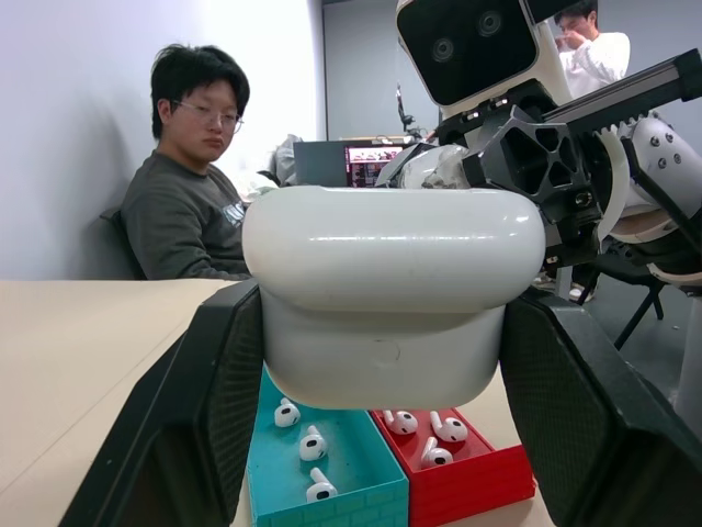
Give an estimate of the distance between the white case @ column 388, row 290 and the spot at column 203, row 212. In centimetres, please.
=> 93.0
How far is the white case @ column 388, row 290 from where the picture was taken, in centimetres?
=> 7.7
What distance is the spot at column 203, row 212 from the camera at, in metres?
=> 0.940
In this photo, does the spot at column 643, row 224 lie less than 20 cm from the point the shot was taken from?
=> No
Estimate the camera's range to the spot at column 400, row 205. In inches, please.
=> 3.1
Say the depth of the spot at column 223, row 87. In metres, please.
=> 0.929
